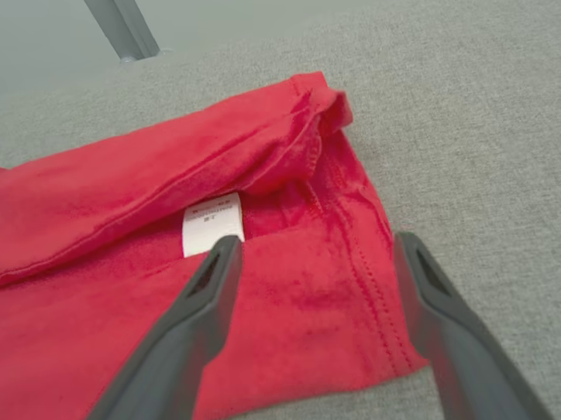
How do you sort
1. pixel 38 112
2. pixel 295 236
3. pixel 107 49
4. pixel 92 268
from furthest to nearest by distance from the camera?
pixel 107 49 → pixel 38 112 → pixel 92 268 → pixel 295 236

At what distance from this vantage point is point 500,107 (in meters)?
0.20

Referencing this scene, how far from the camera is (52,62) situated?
0.66 metres

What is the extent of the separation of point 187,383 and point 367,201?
10.8 cm

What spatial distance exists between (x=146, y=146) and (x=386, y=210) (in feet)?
0.40

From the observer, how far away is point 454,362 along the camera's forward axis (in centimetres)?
6.8

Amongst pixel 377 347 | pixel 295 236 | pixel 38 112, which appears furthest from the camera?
pixel 38 112

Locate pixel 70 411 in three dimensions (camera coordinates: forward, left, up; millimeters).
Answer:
(141, 76, -74)

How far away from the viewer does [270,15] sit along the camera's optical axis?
0.60m

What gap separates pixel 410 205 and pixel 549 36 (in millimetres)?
171

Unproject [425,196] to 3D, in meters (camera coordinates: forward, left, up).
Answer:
(0.168, -0.065, 0.006)

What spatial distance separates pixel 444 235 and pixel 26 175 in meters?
0.21

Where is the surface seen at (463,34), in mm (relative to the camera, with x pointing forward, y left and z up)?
(252, -124, 119)

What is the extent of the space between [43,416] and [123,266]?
0.205ft

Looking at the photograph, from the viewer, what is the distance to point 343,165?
0.17 m

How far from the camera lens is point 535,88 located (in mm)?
201

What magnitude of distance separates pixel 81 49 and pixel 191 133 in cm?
58.5

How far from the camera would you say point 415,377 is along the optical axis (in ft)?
0.41

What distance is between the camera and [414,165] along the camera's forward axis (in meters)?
0.18

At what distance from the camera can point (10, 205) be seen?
0.636 feet

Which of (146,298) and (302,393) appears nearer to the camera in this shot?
(302,393)

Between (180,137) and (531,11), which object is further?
(531,11)
